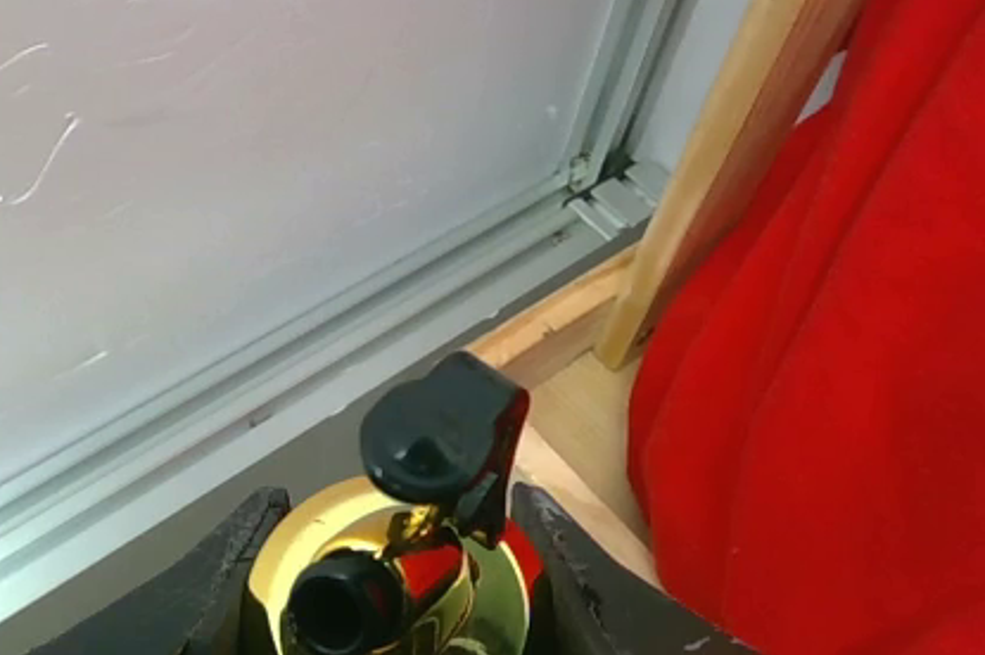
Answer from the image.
Query: What's the horizontal offset of the red garment at (886, 407) from the tool tip in this view, in mm?
Result: 121 millimetres to the right.
Query: Along the gripper's pointing direction, how far is the fingertip plane from the red garment at (886, 407), in mm?
Result: About 65 millimetres.
